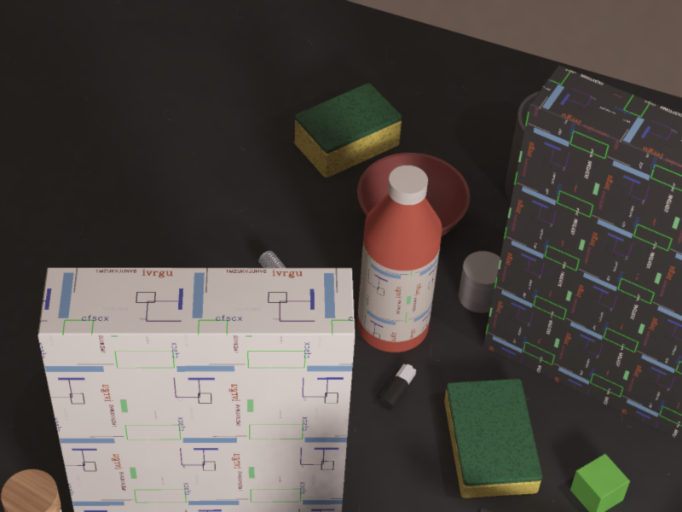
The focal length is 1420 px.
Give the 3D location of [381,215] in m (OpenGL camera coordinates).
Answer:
(0.032, 0.032, -1.118)

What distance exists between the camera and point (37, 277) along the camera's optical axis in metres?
1.25

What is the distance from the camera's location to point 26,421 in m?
1.16

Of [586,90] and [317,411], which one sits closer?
[317,411]

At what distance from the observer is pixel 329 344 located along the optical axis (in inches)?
34.64

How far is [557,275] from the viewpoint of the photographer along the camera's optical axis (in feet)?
3.65

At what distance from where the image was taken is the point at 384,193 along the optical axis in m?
1.32

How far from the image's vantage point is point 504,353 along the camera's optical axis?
1.21 meters

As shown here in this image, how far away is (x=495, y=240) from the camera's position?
1303mm

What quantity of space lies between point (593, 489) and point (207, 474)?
12.23 inches

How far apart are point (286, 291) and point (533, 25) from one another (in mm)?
1845

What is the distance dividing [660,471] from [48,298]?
0.54m

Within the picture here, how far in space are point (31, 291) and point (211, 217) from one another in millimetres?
179

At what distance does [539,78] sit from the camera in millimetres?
1448

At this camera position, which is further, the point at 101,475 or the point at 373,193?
the point at 373,193

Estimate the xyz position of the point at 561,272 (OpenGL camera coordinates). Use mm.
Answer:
(172, -13, -1107)

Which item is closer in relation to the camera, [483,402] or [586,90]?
[586,90]
